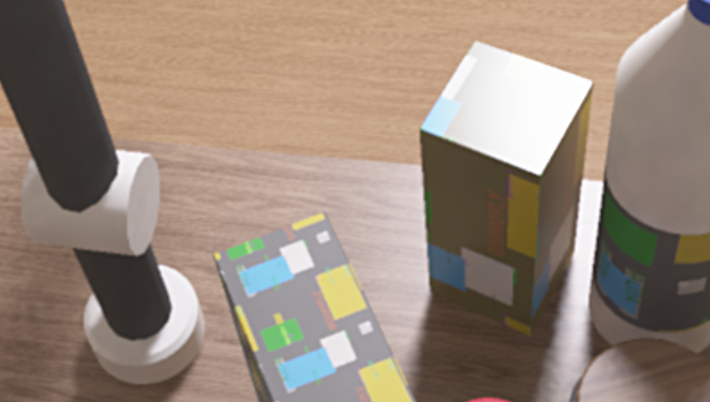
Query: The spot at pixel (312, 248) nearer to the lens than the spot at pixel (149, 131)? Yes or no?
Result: yes
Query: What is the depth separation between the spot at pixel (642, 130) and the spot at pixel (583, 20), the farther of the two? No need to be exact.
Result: about 125 centimetres
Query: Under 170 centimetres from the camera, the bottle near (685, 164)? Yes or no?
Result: yes
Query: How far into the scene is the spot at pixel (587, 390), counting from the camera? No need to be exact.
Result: about 75 centimetres
